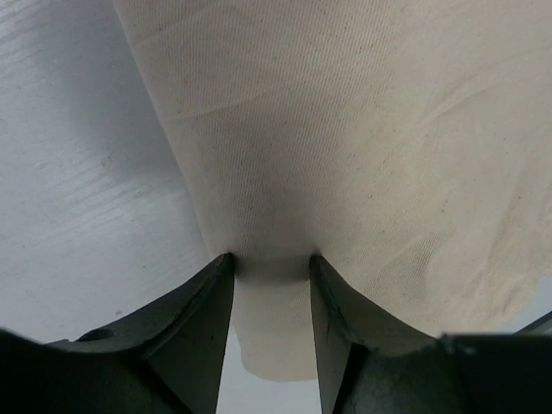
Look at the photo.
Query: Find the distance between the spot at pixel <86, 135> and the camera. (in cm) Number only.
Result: 15.5
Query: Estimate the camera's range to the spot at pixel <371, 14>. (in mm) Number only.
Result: 142
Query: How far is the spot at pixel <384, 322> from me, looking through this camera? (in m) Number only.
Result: 0.081
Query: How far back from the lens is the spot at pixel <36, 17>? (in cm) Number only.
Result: 13.2
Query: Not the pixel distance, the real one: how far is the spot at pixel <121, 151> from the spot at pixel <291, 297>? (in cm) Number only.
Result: 10.1
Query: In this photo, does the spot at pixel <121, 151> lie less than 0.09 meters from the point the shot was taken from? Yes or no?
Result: No
